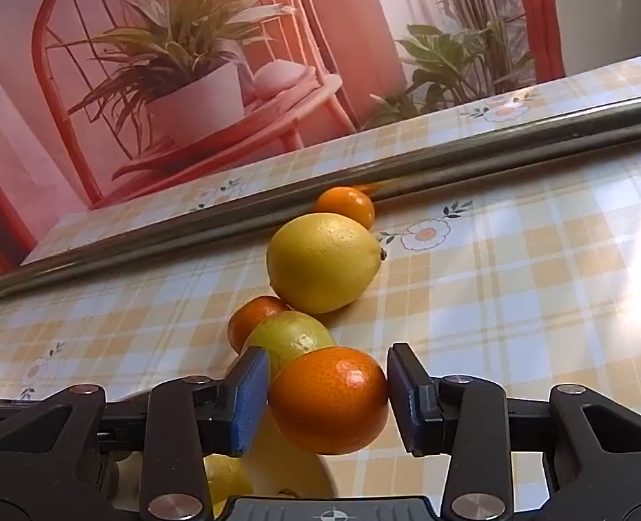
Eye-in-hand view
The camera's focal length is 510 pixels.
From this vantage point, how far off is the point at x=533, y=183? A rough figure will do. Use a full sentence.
The point at x=533, y=183 appears at a camera distance of 31 centimeters.

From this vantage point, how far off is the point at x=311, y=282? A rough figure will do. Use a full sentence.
The point at x=311, y=282 appears at a camera distance of 27 centimeters.

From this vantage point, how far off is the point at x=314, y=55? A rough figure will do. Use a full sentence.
The point at x=314, y=55 appears at a camera distance of 75 centimeters.

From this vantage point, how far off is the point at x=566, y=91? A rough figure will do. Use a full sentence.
The point at x=566, y=91 appears at a camera distance of 39 centimeters.

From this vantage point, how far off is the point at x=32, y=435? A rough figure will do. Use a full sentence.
The point at x=32, y=435 appears at a camera distance of 7 centimeters.

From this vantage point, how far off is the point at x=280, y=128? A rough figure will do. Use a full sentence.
The point at x=280, y=128 appears at a camera distance of 77 centimeters.

